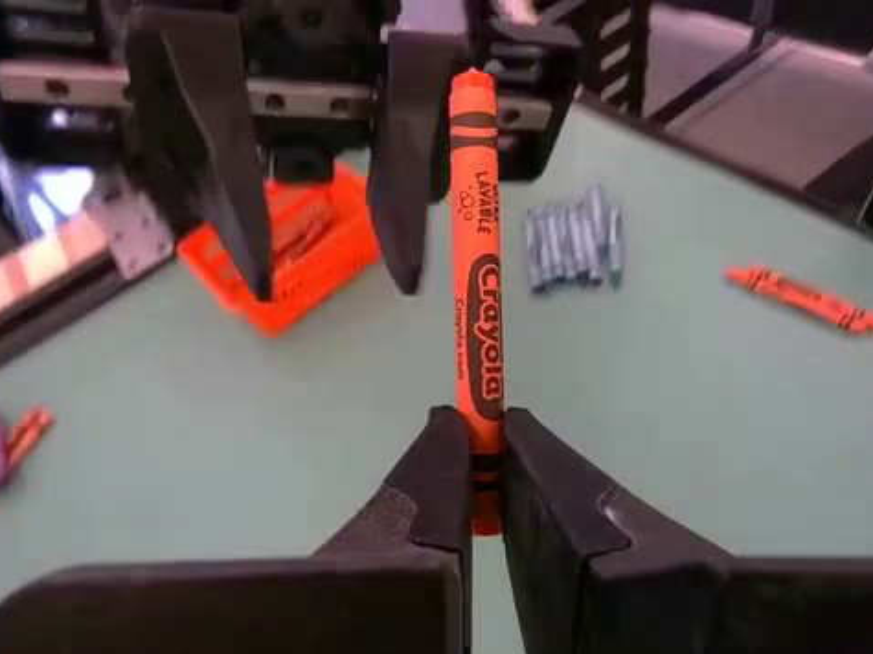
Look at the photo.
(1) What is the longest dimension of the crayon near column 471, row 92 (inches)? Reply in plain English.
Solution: Best guess, 3.1 in.
